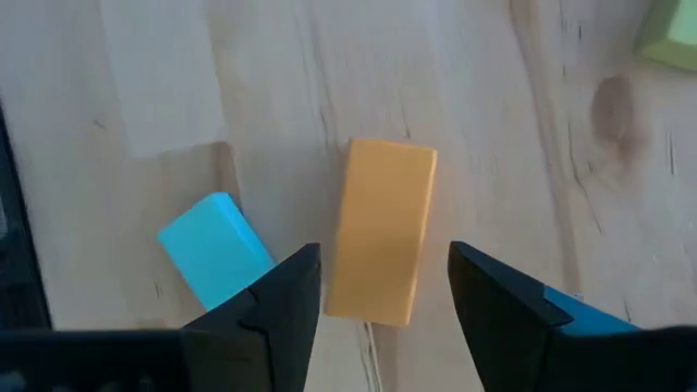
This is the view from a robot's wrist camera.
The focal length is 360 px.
If the teal block at pixel <215, 249> is the target, is a leftward correction in the camera view the wrong move? No
On the horizontal interval spanning the centers of the orange block at pixel <379, 230> and the teal block at pixel <215, 249>, which end, left or right, is the orange block at pixel <379, 230> at? Right
